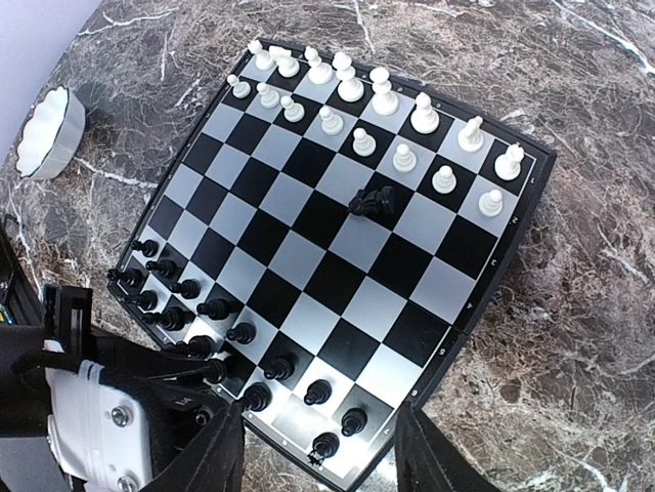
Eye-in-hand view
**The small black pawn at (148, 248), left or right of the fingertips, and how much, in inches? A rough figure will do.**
left: 6 in

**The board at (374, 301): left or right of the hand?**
right

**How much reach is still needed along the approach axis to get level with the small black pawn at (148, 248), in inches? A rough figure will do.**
approximately 7 in

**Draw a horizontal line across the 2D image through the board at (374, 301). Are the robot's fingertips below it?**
yes

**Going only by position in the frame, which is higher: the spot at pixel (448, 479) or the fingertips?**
the fingertips

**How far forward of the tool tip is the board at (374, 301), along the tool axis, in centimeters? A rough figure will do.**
approximately 12 cm

